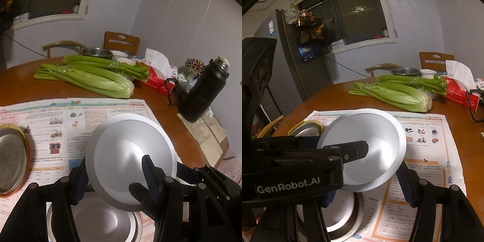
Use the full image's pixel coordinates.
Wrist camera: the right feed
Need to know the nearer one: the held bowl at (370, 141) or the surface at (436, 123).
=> held bowl at (370, 141)
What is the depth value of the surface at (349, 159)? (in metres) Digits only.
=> 0.096
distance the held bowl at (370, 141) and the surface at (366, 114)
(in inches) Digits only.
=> 1.7
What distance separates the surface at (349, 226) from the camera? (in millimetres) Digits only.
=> 105
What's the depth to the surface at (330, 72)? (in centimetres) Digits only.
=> 143.1
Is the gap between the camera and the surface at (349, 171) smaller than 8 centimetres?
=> No.
